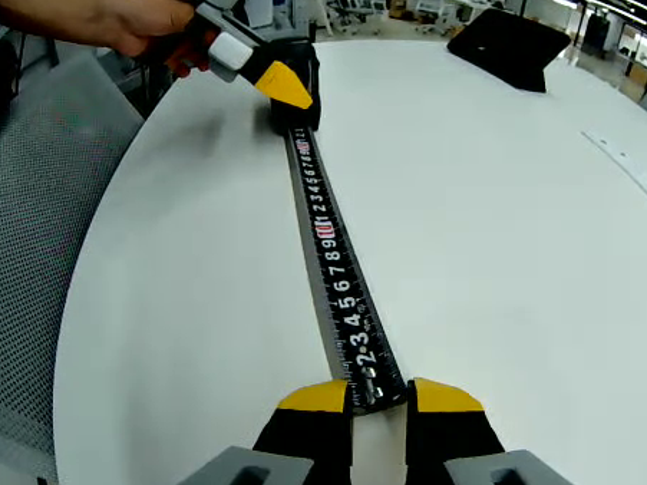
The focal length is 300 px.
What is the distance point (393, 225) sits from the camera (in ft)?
0.622

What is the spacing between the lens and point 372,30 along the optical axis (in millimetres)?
3482

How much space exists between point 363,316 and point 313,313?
0.033m

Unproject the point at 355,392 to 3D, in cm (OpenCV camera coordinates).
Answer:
(1.0, 5.9, 10.8)

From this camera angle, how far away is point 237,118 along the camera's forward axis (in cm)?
31.2

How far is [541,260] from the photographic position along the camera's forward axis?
0.161 metres

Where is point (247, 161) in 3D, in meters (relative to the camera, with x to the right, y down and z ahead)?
(-0.067, -0.068, 0.250)

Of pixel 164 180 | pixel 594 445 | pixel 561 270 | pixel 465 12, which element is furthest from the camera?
pixel 465 12

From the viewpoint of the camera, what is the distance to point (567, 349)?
0.121 meters

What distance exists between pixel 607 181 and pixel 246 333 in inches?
14.00

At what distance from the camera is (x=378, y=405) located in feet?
0.346

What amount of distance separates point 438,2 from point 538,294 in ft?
16.330

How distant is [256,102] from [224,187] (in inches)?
6.48

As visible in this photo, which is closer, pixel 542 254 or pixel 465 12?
pixel 542 254

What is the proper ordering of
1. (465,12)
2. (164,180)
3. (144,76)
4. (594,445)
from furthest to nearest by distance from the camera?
(465,12) → (144,76) → (164,180) → (594,445)

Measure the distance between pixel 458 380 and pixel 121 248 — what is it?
238 mm

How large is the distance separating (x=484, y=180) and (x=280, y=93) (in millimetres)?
178

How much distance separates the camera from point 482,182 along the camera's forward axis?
0.696ft

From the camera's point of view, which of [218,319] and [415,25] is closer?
[218,319]

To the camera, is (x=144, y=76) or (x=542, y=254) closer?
(x=542, y=254)

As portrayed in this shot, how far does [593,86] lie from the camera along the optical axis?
1.414 ft

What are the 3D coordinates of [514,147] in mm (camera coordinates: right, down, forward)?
(185, -95, 246)

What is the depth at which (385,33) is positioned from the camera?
3325 millimetres
